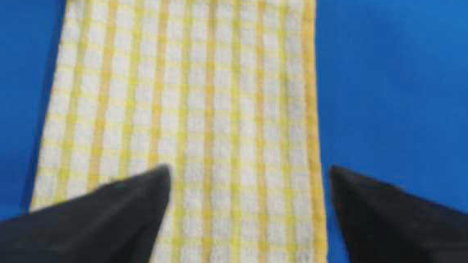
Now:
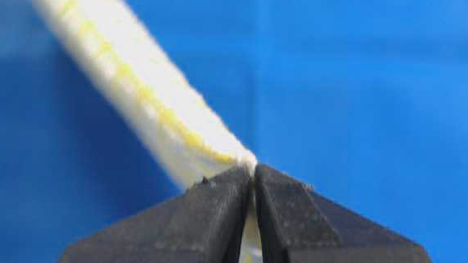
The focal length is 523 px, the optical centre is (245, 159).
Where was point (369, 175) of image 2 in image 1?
[355, 104]
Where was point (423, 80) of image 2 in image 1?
[418, 7]
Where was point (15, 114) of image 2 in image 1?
out of view
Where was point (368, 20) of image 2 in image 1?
out of view
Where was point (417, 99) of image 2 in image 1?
[411, 26]
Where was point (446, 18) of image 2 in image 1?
out of view
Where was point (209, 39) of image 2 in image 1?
out of view
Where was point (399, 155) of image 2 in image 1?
[389, 85]
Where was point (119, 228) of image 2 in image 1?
on the gripper
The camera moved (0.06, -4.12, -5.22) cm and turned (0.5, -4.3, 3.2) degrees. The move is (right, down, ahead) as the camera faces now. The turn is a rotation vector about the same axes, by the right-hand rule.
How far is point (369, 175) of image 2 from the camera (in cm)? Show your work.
In image 1: (355, 104)
Lens distortion: small
Without the rotation = (355, 104) rotated by (-0.5, 4.3, -3.2) degrees = (393, 100)
Disparity in y = 100 - 175 = -75 px
Pixels from centre = 100 - 159 = -59 px
Depth = (focal length * move down - pixels from centre * move ahead) / disparity = (523 * (-4.12) - (-59) * (-5.22)) / (-75) = (-2154.76 - 307.98) / (-75) = -2462.74 / (-75) = 32.8 cm
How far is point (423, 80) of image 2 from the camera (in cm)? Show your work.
In image 1: (418, 7)
Lens distortion: small
Without the rotation = (418, 7) rotated by (-0.5, 4.3, -3.2) degrees = (453, -3)
Disparity in y = -3 - 80 = -83 px
Pixels from centre = -3 - 159 = -162 px
Depth = (focal length * move down - pixels from centre * move ahead) / disparity = (523 * (-4.12) - (-162) * (-5.22)) / (-83) = (-2154.76 - 845.64) / (-83) = -3000.4 / (-83) = 36.1 cm
